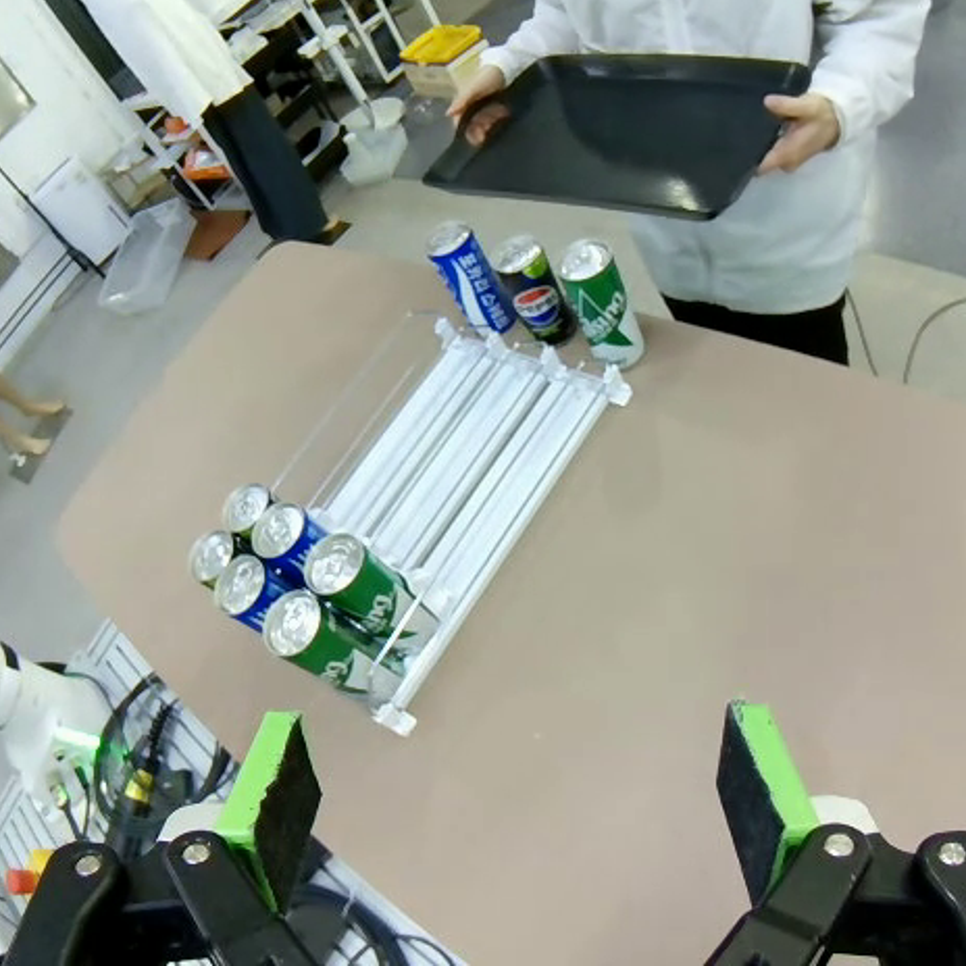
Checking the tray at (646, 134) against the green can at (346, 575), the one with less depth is the green can.
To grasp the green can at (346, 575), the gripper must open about 4.8 centimetres.
